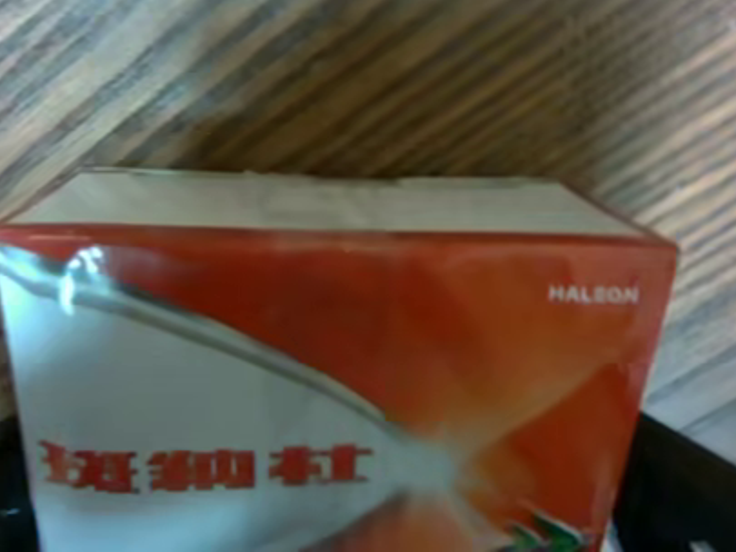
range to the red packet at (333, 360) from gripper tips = 3.8cm
